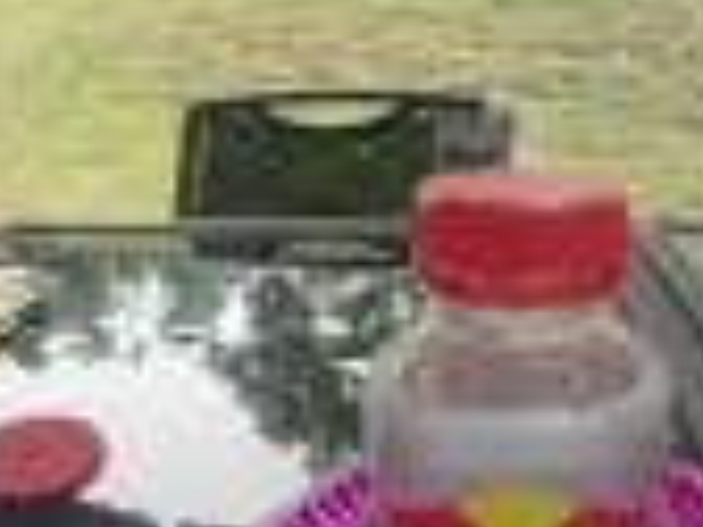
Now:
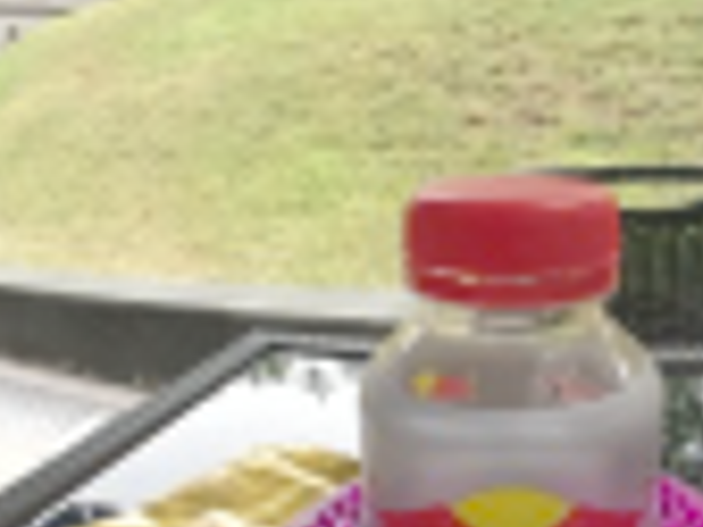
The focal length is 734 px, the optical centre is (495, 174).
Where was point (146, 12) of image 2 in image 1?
out of view
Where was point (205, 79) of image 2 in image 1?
[19, 39]
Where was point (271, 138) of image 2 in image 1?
[77, 95]
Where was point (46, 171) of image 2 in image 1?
out of view
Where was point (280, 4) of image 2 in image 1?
out of view
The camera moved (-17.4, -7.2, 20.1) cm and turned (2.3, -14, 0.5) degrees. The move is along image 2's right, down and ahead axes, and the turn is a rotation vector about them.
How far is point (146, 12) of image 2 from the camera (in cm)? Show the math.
Same point in image 1: out of view, so can't triangulate
Depth ≈ 505.2 cm
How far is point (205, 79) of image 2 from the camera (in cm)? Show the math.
Same point in image 1: (19, 39)
Lens distortion: too large to triangulate
Depth ≈ 423.5 cm
